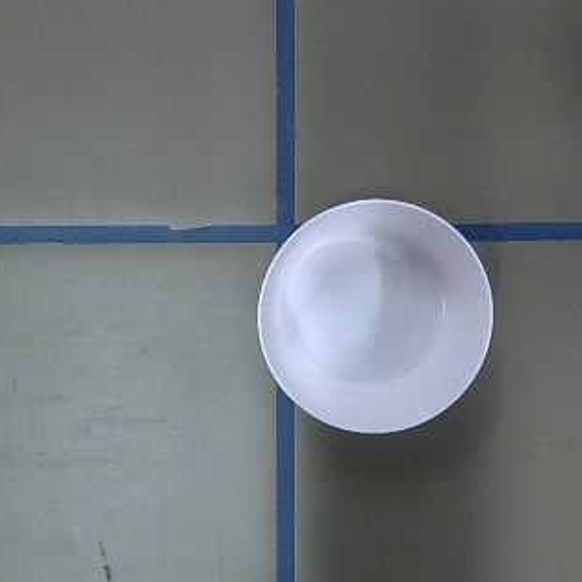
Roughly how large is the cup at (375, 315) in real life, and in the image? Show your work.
Actual size ≈ 11.9 cm
Endpoints: (293, 398), (458, 233)
Size in the image = sqrt((458 - 293)^2 + (398 - 233)^2) = 233 px
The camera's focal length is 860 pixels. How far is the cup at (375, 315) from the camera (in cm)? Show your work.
Distance from the camera = focal length * actual size / size in the image = 860 * 11.9 / 233 = 43.9 cm
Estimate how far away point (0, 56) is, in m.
0.460
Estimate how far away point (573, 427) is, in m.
0.484
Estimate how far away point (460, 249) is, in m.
0.436
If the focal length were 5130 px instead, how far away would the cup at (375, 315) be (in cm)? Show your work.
Distance from the camera = focal length * actual size / size in the image = 5130 * 11.9 / 233 = 262.0 cm
